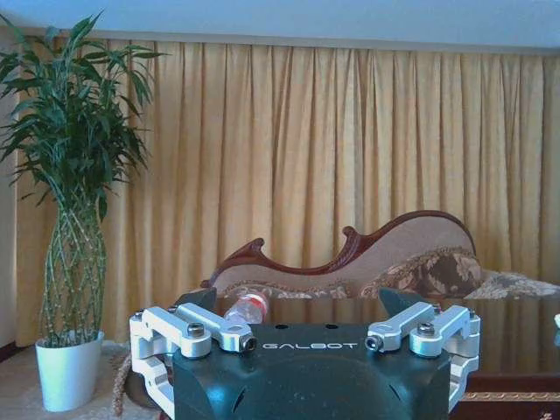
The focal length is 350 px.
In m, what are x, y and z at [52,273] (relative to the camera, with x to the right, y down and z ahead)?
(-1.204, 0.309, 1.794)

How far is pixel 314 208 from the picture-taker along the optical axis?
267.2 cm

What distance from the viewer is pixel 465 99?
275.9 cm

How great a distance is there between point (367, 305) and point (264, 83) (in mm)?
2203

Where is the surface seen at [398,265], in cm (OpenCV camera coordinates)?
(66.4, 28.9, 195.3)

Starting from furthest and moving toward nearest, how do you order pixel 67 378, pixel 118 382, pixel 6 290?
pixel 6 290
pixel 67 378
pixel 118 382

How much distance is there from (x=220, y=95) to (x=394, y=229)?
5.319 feet

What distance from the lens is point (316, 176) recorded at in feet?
8.78

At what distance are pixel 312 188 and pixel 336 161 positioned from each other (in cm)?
28.0

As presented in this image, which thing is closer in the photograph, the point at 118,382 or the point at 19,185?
the point at 118,382

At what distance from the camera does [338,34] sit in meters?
2.42

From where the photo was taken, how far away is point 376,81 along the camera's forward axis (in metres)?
2.71

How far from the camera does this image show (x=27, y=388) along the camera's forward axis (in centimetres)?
203.3

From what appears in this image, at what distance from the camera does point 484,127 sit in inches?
109.27

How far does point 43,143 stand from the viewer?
179.2cm

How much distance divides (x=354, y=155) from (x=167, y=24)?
160.1 centimetres

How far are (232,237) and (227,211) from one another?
204 mm

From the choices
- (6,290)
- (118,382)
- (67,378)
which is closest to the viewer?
(118,382)

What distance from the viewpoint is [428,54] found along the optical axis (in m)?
2.75

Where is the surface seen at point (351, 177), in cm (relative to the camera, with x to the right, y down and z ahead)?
(53.3, -28.6, 263.4)

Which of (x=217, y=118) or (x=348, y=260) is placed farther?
(x=217, y=118)

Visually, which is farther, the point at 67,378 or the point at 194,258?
the point at 194,258

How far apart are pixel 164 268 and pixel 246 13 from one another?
1848 millimetres
